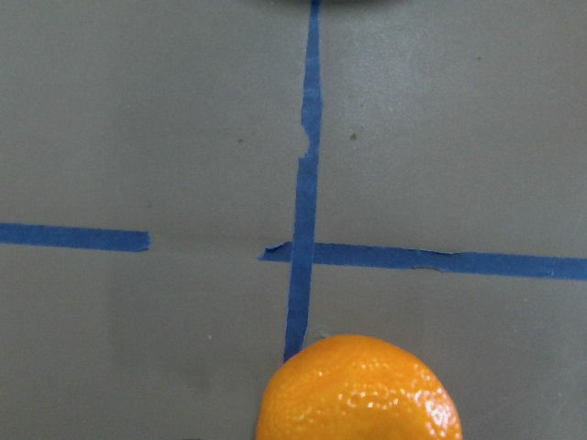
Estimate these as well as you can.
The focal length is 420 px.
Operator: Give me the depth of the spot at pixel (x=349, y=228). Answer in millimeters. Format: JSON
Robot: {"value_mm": 209}
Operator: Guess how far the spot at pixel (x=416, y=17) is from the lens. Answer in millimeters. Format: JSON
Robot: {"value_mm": 224}
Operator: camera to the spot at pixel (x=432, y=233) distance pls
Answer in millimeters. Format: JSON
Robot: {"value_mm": 209}
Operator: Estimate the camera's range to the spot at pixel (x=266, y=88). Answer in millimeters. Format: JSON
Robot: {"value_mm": 219}
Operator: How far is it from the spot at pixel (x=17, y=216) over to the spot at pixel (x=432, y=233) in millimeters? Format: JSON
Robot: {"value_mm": 206}
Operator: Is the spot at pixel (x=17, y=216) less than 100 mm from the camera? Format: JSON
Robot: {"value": false}
